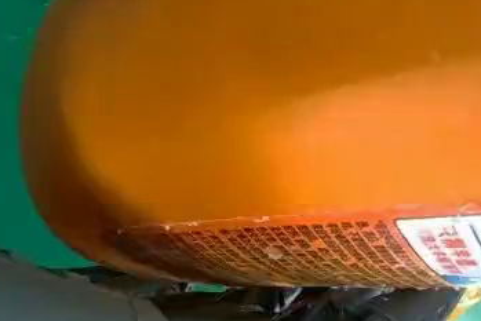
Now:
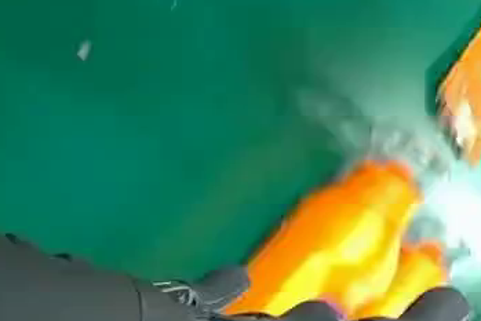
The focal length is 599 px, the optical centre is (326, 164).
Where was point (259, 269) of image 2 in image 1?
out of view
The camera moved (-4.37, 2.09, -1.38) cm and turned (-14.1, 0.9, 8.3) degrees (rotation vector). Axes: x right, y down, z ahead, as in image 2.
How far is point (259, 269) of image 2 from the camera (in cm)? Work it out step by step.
Match in image 1: out of view, so can't triangulate
Depth ≈ 34.9 cm
